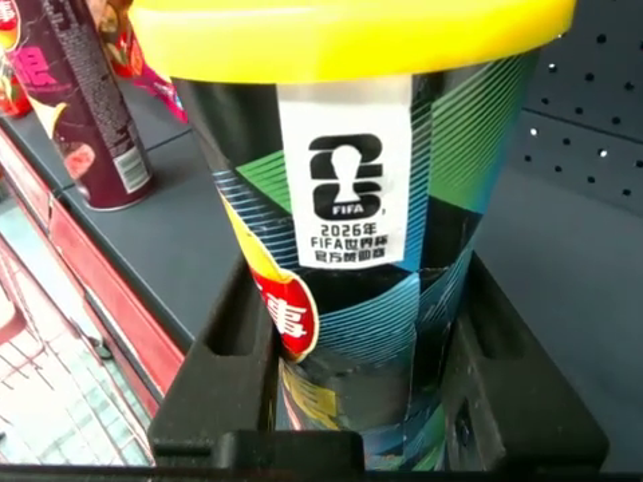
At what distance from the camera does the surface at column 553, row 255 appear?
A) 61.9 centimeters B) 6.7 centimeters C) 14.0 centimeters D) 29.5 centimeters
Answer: D) 29.5 centimeters
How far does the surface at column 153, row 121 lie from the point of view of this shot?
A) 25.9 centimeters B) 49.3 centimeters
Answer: B) 49.3 centimeters
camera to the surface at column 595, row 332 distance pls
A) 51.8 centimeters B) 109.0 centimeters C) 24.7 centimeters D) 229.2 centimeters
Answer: C) 24.7 centimeters
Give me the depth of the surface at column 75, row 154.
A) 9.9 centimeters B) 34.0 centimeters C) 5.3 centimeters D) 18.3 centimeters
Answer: B) 34.0 centimeters
